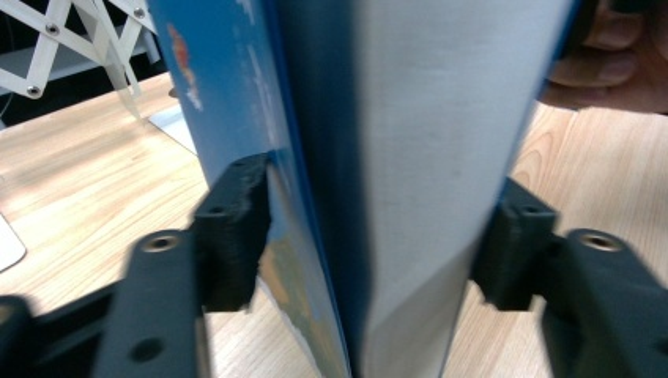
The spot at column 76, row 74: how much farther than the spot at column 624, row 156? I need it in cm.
About 145.9 cm.
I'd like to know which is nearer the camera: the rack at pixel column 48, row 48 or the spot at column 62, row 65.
Looks like the rack at pixel column 48, row 48.
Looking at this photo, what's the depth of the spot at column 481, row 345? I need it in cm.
About 17.7 cm.
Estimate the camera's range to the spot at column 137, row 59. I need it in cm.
About 192.7 cm from the camera.
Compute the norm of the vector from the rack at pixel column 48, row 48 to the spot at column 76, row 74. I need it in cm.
It's about 186.1 cm.
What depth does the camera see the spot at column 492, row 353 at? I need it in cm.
I'd estimate 17.4 cm.
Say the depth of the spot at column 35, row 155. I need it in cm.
Estimated at 33.3 cm.
